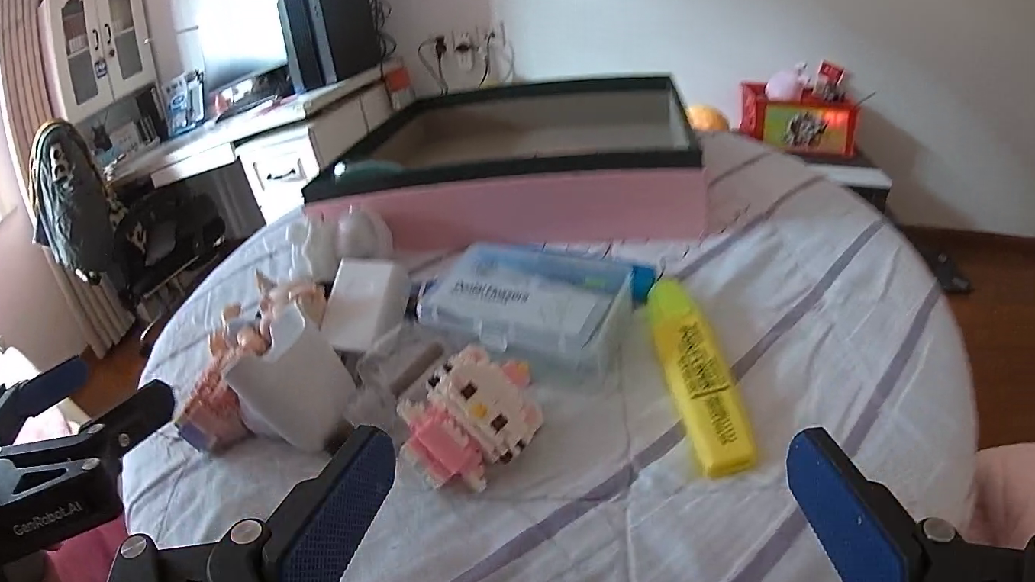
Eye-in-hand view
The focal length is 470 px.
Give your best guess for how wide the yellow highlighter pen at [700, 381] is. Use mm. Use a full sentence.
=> The physical width of the yellow highlighter pen at [700, 381] comes out to 25 mm.
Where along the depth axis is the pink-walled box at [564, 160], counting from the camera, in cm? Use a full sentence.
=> The depth of the pink-walled box at [564, 160] is 26.5 cm.
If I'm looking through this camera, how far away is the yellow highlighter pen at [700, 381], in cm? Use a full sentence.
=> The distance between the lens and the yellow highlighter pen at [700, 381] is 17.7 cm.
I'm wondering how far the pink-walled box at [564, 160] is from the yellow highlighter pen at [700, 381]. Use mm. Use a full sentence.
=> Measured point to point, the yellow highlighter pen at [700, 381] and the pink-walled box at [564, 160] are 153 mm apart.
